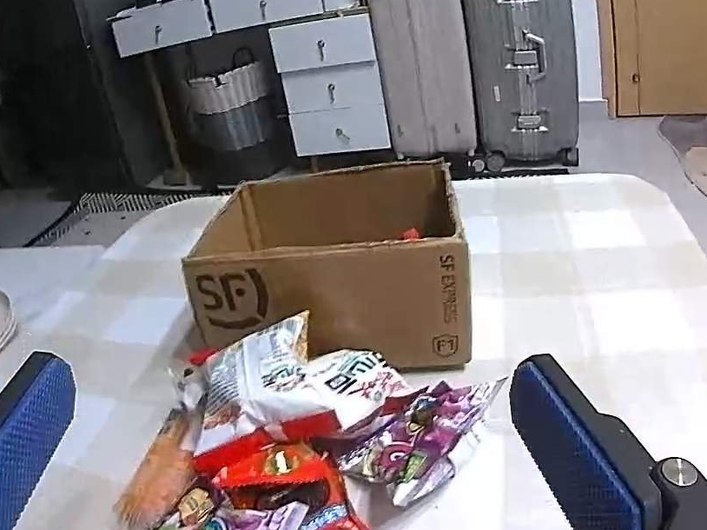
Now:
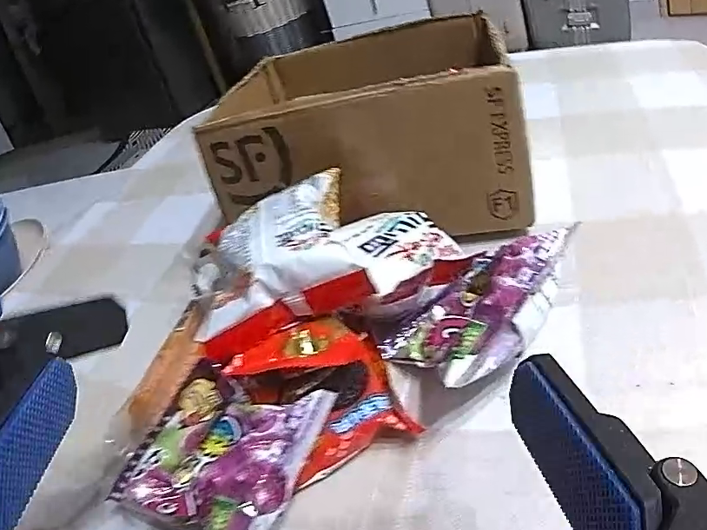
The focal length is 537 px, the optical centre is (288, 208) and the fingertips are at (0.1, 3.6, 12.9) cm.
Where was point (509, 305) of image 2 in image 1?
[445, 442]
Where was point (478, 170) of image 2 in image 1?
[426, 319]
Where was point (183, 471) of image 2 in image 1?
out of view
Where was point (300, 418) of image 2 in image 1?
[278, 523]
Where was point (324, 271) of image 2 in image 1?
[299, 409]
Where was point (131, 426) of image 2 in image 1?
[128, 518]
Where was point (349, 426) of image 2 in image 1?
[315, 528]
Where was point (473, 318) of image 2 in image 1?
[416, 449]
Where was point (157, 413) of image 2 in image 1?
[153, 510]
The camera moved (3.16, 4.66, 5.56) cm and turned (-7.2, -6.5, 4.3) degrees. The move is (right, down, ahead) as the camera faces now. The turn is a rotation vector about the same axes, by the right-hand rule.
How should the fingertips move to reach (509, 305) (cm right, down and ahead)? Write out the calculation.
In image 1: (445, 442)
Lens distortion: too large to triangulate
Estimated depth: about 21.7 cm
Right of the camera: about 9.6 cm
Down from the camera: about 4.2 cm
From the fingertips = (right, down, depth) - fingertips = (9.6, 4.2, 21.7) - (0.1, 3.6, 12.9) = (9.5, 0.6, 8.8) cm
Would the fingertips close on that exact spot? no
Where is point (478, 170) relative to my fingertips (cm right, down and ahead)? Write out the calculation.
In image 1: (426, 319)
Lens distortion: too large to triangulate
Estimated depth: about 30.1 cm
Right of the camera: about 11.1 cm
Down from the camera: about -2.2 cm
From the fingertips = (right, down, depth) - fingertips = (11.1, -2.2, 30.1) - (0.1, 3.6, 12.9) = (11.0, -5.8, 17.2) cm
Would the fingertips close on that exact spot? no
